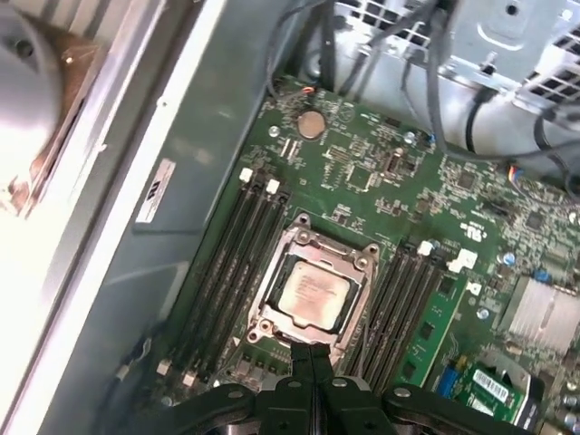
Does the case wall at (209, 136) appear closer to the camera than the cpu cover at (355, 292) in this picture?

yes

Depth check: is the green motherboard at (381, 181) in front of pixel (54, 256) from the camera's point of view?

no

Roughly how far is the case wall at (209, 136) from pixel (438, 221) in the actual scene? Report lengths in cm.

17.5 cm

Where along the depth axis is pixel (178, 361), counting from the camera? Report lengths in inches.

10.1 in

